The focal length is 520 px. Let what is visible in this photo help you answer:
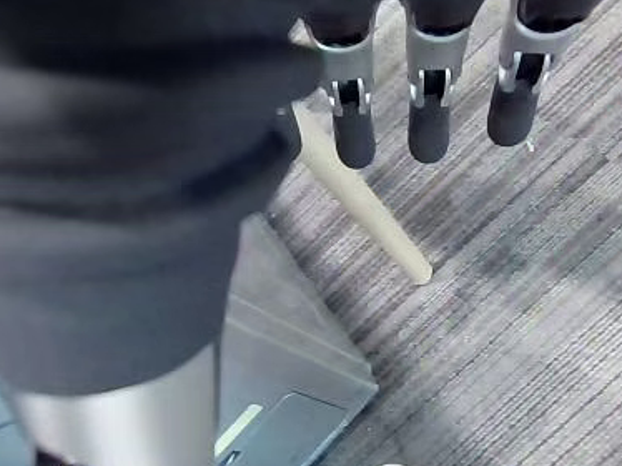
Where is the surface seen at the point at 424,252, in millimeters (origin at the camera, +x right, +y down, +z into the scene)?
(121, 20, 546)

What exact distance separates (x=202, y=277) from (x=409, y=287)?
48.3cm

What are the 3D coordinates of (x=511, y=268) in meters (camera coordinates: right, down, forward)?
(0.189, 0.034, 0.484)

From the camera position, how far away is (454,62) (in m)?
0.15

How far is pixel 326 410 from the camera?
429 millimetres

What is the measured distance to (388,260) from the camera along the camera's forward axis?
567 millimetres

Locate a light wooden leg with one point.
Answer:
(370,203)

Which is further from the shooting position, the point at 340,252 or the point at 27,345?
the point at 340,252

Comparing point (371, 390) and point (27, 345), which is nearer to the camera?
point (27, 345)

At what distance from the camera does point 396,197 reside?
0.60 metres

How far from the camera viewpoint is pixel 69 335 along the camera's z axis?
0.220ft

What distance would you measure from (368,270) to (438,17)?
463 mm

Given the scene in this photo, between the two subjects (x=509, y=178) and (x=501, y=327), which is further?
(x=509, y=178)

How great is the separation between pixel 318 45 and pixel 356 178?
0.25 m

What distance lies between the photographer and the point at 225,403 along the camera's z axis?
0.35 m

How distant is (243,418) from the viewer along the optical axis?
0.37 metres

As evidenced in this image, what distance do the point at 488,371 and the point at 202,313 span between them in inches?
16.79

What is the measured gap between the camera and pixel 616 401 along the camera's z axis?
388 millimetres
